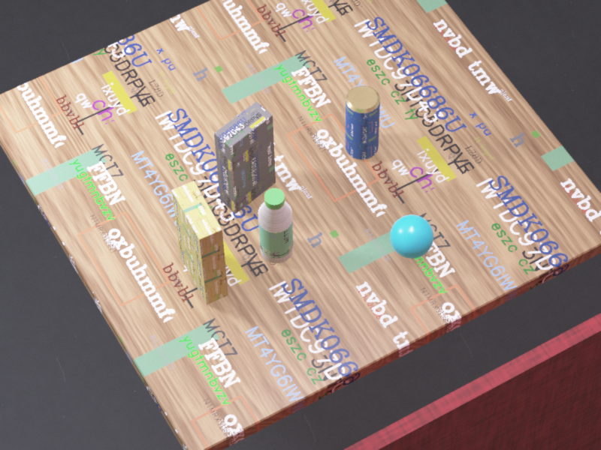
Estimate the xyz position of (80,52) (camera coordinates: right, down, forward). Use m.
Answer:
(-0.474, -0.371, 3.967)

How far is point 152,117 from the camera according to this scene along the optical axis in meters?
2.993

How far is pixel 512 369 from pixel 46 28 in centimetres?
207.9

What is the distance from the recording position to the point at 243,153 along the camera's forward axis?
277.7 centimetres

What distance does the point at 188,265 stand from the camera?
9.220 ft

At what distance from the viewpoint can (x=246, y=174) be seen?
2.827 meters

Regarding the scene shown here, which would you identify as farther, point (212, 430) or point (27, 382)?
point (27, 382)

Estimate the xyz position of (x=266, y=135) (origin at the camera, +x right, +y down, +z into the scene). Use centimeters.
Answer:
(-5.2, -13.6, 279.4)

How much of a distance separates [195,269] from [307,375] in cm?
23.2

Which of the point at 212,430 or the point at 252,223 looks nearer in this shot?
the point at 212,430

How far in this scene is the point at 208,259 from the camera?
269.8cm

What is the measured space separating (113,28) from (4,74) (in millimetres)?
258

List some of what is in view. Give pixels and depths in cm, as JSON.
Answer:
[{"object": "ball", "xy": [412, 236], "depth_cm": 278.8}, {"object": "bottle", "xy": [276, 227], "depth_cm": 275.3}]

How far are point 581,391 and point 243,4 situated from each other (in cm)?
107.8

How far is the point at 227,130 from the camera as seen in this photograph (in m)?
2.754

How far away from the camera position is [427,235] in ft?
9.177

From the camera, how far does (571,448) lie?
8.125ft

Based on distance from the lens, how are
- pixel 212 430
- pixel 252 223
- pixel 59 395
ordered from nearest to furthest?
pixel 212 430, pixel 252 223, pixel 59 395
